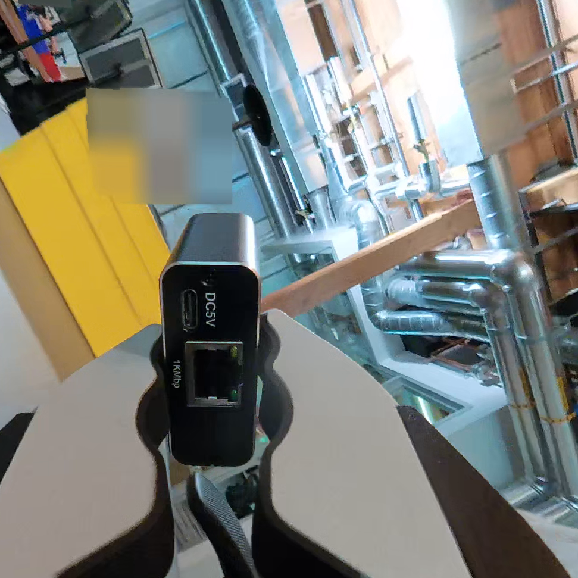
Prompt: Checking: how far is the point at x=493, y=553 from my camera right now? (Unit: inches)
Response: 2.6 in

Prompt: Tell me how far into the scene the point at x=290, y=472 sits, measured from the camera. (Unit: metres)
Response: 0.077 m

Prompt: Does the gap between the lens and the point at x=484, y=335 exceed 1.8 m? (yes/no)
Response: yes

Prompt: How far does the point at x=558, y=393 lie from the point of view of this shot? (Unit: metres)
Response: 2.840 m

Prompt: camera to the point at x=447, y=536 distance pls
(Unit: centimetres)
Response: 6.9 cm

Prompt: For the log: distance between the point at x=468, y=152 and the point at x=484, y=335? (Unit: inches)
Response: 49.8 in

